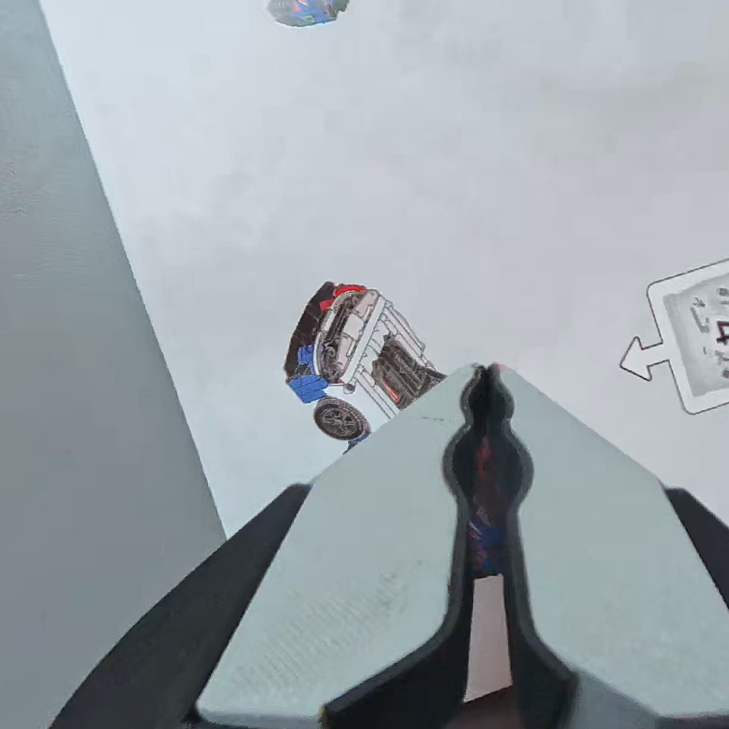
What distance separates the spot at (x=478, y=560) from the camera?
[a] 14.7 cm
[b] 30.5 cm
[c] 63.5 cm
-> [a] 14.7 cm
I need to know if the spot at (x=401, y=74) is closer than 10 cm to the camera.
[a] No
[b] Yes
-> [a] No
Check: the spot at (x=522, y=576) nearer than 3.8 cm to camera?
[a] Yes
[b] No
-> [b] No
is the spot at (x=576, y=132) closer than 6 cm to the camera
[a] No
[b] Yes
-> [a] No
How far is the spot at (x=418, y=717) from where the picture was taken?
[a] 14.7 cm
[b] 3.3 cm
[c] 30.8 cm
[d] 7.0 cm
-> [d] 7.0 cm
